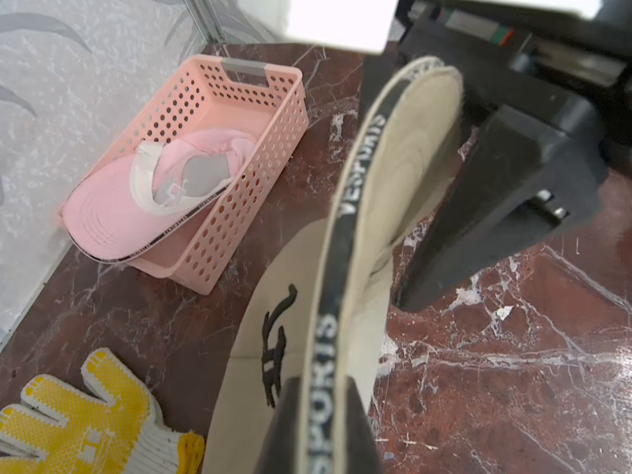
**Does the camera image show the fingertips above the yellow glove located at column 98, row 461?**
Yes.

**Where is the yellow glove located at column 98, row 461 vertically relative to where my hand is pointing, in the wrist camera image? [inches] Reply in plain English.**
That's 11.1 inches down, gripper frame.

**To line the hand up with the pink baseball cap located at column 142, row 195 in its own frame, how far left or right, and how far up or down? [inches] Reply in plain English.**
The gripper should go 8.5 inches to the left and 5.1 inches down.

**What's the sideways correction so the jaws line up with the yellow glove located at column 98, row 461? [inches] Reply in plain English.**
My estimate is 8.1 inches to the left.

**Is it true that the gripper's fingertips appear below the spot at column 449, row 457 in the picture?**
No.

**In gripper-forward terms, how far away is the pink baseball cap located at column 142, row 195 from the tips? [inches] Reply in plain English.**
Looks like 13.4 inches.

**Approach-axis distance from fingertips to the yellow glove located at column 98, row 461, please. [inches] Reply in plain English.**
Close to 5.4 inches.

